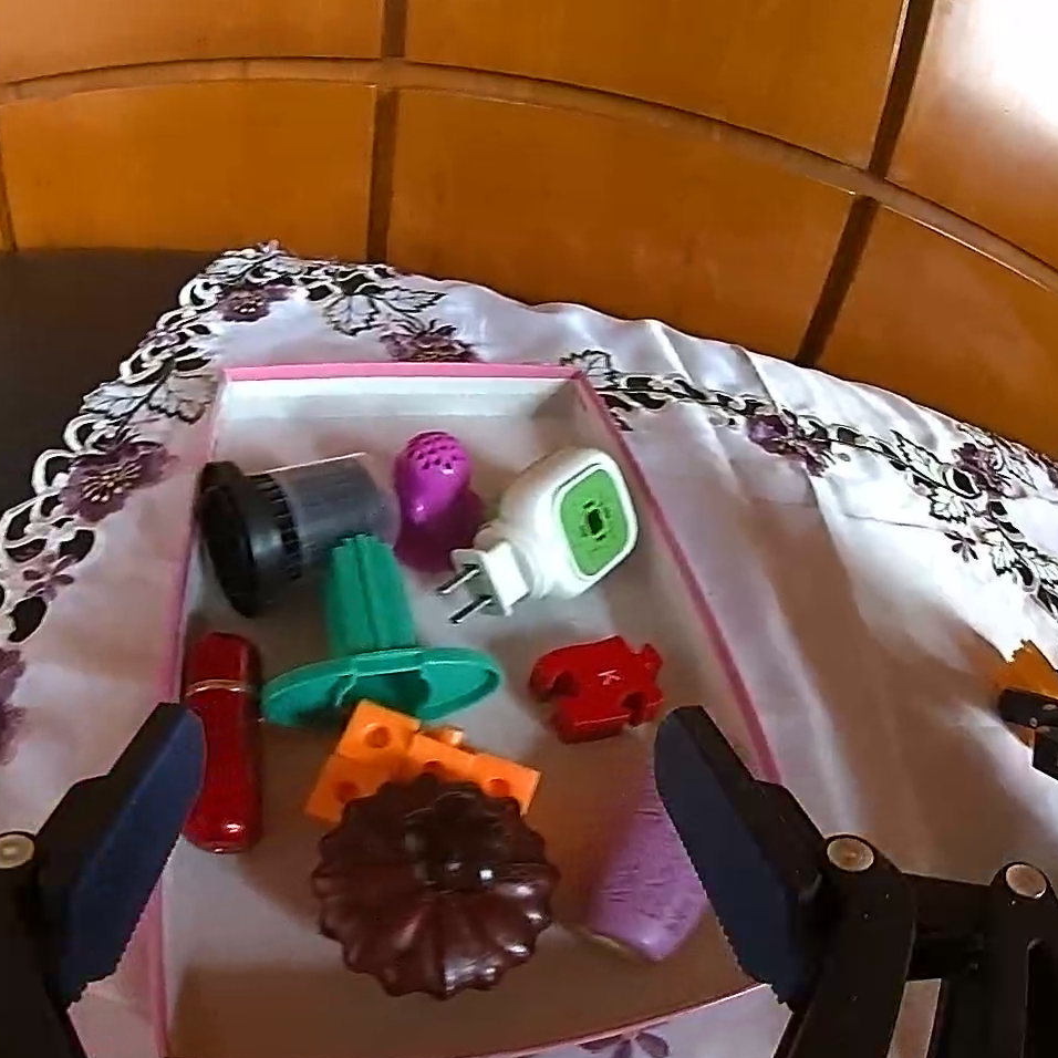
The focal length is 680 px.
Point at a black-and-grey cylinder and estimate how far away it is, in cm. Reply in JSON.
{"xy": [284, 528], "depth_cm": 22.9}
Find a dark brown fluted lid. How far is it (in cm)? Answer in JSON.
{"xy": [434, 888], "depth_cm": 14.1}
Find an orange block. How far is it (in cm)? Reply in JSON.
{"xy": [412, 766], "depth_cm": 19.2}
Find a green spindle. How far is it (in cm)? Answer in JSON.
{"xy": [373, 639], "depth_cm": 21.0}
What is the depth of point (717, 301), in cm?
50.7
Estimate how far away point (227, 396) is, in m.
0.32
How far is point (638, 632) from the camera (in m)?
0.27
